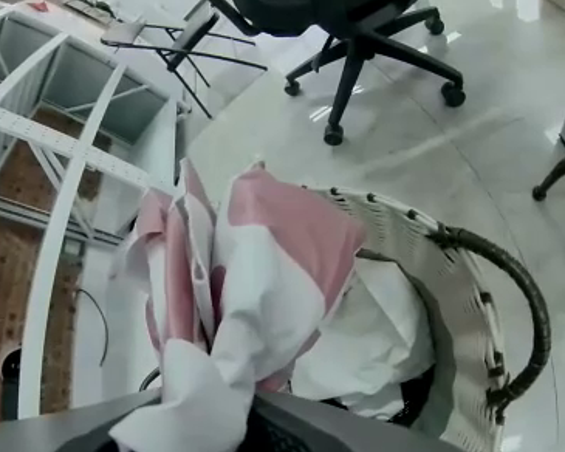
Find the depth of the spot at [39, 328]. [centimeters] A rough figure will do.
Close to 33 centimeters.
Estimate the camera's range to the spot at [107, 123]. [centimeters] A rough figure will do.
Approximately 137 centimeters.
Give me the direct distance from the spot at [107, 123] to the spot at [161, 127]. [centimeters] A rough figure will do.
The distance is about 53 centimeters.
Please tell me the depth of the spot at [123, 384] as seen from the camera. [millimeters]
675 millimeters from the camera.
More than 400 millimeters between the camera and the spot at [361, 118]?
Yes
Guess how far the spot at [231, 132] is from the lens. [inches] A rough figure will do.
It's about 45 inches away.
